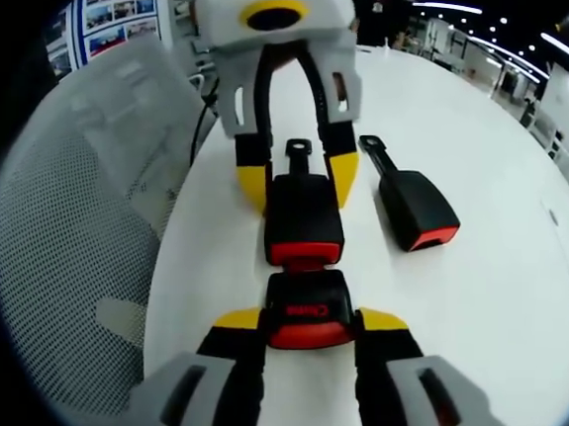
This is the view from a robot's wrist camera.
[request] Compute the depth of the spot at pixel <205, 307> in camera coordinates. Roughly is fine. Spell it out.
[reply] one hundred thirty-two millimetres
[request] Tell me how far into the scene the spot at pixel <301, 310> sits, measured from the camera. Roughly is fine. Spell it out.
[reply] one hundred six millimetres
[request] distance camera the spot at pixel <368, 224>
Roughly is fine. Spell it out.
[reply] one hundred sixty-five millimetres
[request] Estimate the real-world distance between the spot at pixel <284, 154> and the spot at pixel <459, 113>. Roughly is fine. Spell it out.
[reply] four hundred seventy-nine millimetres
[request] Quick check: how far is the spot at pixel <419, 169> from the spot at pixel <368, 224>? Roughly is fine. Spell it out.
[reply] one hundred fourteen millimetres
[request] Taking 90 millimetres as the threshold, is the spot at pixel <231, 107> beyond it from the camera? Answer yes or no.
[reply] yes
